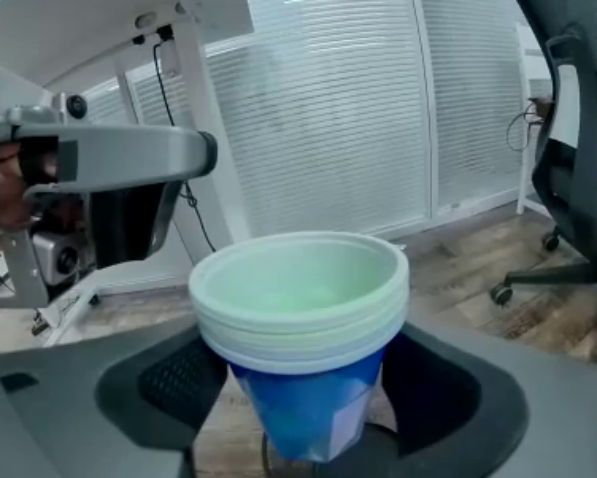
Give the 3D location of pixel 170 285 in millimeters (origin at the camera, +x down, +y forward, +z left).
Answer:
(217, 999, 564)

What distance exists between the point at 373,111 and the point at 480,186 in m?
0.671

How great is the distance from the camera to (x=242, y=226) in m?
0.577

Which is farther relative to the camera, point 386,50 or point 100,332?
point 100,332

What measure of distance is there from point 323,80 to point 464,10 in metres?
0.692

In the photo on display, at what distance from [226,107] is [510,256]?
116.2cm

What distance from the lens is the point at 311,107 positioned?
0.730m

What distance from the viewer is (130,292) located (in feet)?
3.267

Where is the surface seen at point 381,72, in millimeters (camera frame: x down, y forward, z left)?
(-579, 683, -298)

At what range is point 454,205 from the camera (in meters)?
0.980

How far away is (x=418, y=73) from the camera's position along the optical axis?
0.688m

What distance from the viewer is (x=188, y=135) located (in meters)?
0.103

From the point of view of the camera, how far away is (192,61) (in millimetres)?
365

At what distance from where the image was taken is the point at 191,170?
0.110 metres

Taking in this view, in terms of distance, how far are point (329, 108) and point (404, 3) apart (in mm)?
498

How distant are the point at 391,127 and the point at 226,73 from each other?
623 mm

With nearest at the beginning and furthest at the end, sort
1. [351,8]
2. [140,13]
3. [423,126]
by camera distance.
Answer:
[140,13], [351,8], [423,126]

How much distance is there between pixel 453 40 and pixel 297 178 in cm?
83.8

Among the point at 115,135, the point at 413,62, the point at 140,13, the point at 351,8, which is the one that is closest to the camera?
the point at 115,135

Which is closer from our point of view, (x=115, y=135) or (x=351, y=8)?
(x=115, y=135)

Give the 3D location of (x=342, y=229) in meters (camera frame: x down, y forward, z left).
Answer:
(-0.037, 0.974, -0.180)

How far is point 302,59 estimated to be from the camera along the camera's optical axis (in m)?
0.648

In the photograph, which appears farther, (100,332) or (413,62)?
(100,332)
